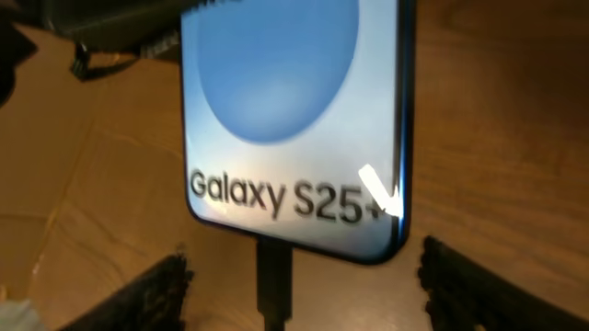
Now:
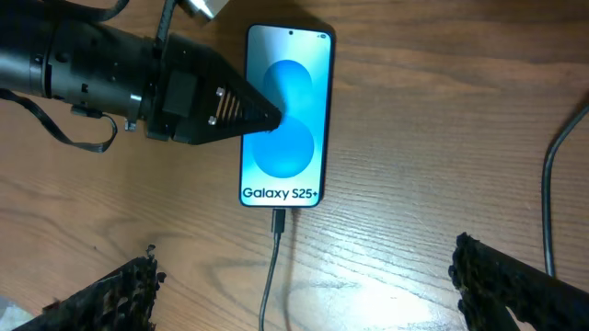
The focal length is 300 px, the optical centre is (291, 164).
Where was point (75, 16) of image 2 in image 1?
moved
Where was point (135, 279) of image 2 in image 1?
on the gripper
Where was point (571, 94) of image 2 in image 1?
out of view
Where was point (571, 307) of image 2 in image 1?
on the gripper
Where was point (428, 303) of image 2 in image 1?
out of view
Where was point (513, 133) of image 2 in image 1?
out of view
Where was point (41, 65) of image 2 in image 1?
moved
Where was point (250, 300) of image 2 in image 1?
out of view
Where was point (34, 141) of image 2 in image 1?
[132, 195]
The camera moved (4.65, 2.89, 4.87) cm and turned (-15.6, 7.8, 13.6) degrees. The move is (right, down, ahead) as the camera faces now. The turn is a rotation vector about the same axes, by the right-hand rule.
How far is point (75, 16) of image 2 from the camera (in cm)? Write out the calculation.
Match in image 1: it moved, so can't triangulate
Depth by eye ≈ 17.4 cm
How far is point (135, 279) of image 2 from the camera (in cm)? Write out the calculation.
Match in image 1: it moves with the camera, so can't triangulate
Depth by eye ≈ 8.3 cm
